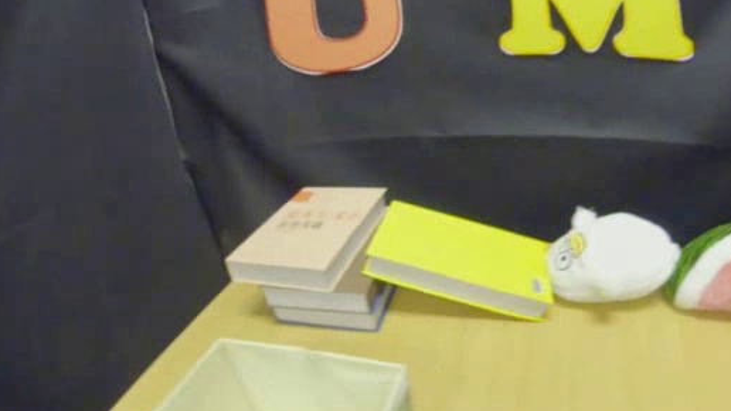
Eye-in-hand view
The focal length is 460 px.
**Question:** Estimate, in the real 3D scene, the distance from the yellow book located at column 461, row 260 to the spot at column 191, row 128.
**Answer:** 0.774 meters

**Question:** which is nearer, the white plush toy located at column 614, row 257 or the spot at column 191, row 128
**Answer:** the white plush toy located at column 614, row 257

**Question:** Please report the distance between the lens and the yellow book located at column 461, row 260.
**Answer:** 0.610 meters

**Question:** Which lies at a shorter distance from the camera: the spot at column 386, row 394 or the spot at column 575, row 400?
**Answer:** the spot at column 386, row 394

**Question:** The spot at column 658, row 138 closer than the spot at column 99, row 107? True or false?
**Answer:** true

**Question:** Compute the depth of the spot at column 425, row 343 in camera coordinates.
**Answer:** 0.583 meters

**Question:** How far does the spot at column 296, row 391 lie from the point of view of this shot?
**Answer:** 0.393 meters

